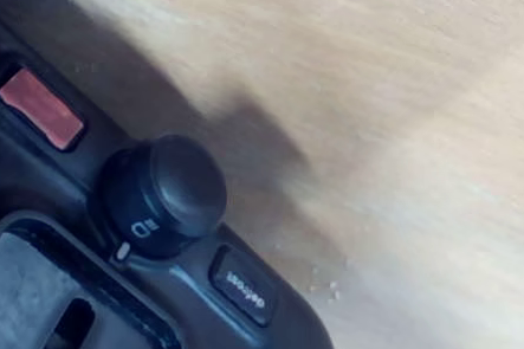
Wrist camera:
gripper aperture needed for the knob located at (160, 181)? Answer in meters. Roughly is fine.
0.04 meters
